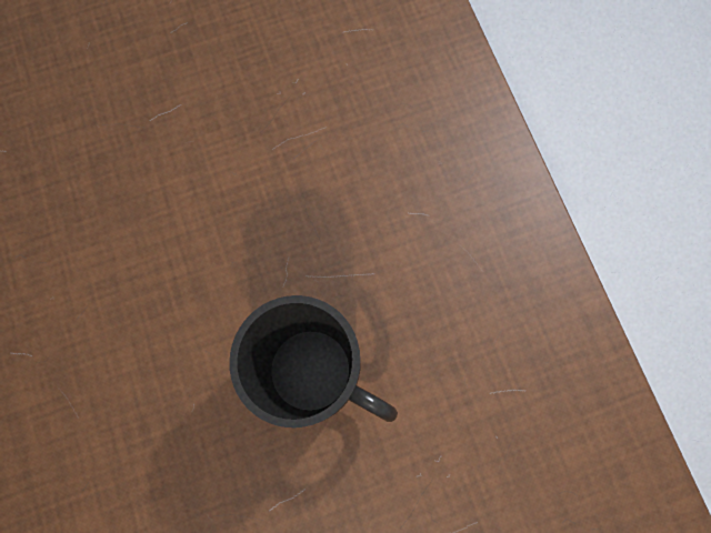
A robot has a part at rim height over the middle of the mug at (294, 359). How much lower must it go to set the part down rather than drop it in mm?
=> 94
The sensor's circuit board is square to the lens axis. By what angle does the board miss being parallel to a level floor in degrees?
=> 13
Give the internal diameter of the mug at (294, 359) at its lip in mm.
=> 65
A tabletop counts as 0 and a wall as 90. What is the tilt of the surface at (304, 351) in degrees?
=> 0
